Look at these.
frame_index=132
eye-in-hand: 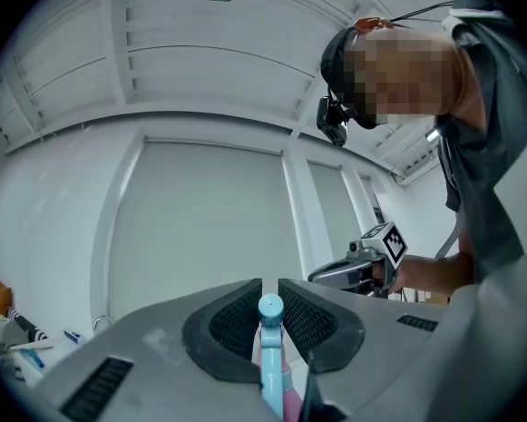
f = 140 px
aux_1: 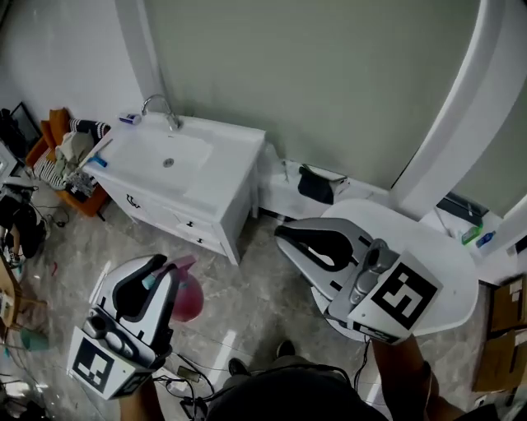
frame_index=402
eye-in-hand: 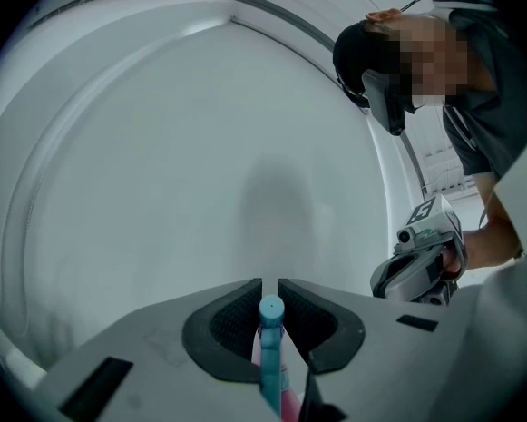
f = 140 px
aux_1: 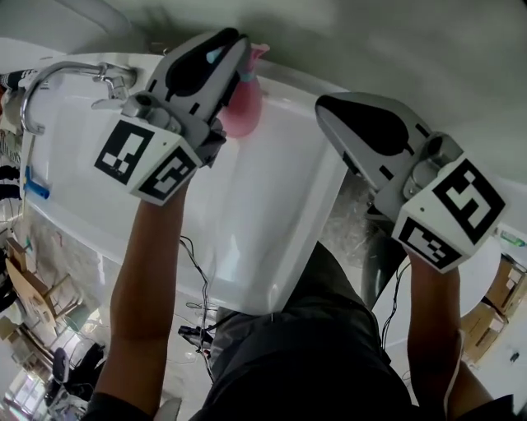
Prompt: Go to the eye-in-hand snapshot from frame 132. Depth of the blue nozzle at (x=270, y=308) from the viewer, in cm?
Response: 8.3

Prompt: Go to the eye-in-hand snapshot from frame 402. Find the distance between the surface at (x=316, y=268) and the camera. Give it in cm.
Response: 36.2

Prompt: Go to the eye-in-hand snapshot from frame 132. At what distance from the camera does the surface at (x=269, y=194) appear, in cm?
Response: 126.0

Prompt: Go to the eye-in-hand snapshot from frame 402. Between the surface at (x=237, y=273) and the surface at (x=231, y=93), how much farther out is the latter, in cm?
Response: 8.5

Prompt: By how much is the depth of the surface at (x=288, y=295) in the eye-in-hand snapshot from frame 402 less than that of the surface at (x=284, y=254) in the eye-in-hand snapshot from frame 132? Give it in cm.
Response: 98.5

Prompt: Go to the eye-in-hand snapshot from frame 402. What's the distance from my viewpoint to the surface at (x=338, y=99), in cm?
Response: 74.8

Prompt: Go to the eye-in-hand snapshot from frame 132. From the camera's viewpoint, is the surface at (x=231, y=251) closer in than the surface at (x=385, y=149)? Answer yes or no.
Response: Yes

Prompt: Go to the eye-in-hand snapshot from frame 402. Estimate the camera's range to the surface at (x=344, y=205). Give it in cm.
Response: 47.4

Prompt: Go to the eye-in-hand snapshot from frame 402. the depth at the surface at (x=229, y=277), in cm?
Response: 25.6

